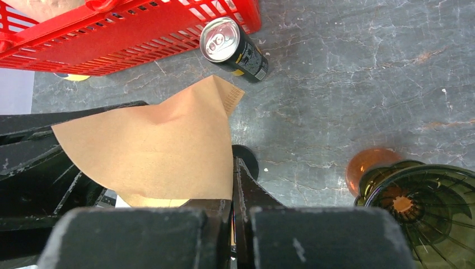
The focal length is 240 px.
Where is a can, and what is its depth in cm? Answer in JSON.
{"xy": [228, 49], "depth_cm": 29.1}
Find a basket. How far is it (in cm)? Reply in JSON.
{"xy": [114, 35], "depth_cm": 32.6}
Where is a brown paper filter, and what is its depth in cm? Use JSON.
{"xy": [152, 151], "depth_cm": 10.9}
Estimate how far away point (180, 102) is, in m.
0.124
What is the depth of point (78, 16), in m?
0.248
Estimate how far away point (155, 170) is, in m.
0.104
